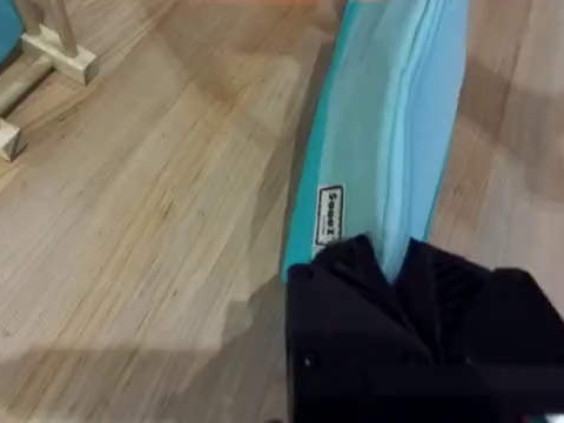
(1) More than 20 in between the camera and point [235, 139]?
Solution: nope
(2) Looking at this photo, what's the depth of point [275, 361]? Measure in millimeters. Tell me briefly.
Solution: Along the camera's viewing axis, point [275, 361] is 237 mm out.
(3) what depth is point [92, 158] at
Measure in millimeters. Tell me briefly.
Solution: The z-distance from the camera to point [92, 158] is 256 mm.
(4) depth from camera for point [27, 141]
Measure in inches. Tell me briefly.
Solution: Point [27, 141] lies at roughly 9.8 in from the camera.
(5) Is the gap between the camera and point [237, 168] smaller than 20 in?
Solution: yep
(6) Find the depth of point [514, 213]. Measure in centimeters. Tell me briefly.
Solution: Point [514, 213] is at a depth of 32.4 cm.
